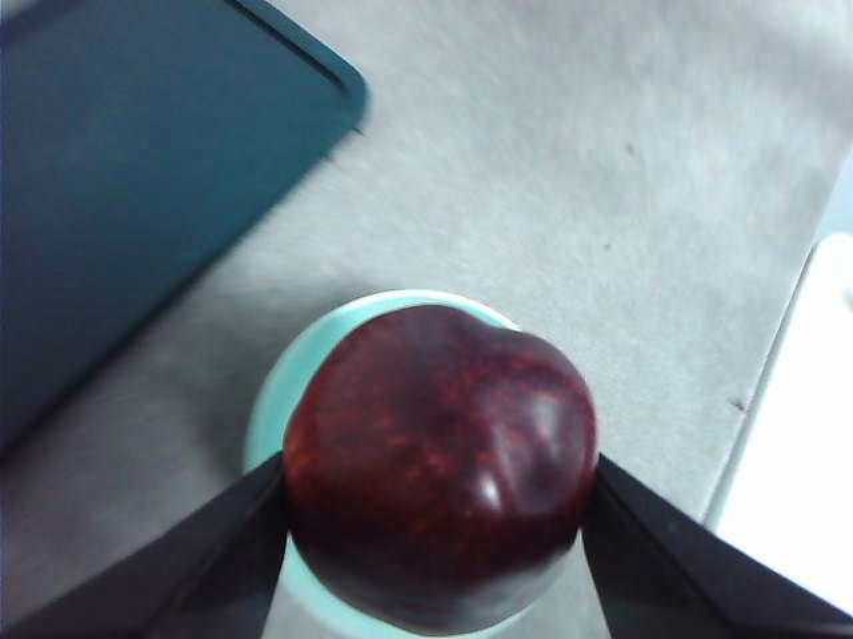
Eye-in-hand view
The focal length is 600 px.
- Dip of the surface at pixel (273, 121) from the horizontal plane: 1°
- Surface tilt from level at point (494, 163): 0°
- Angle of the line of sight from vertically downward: 25°
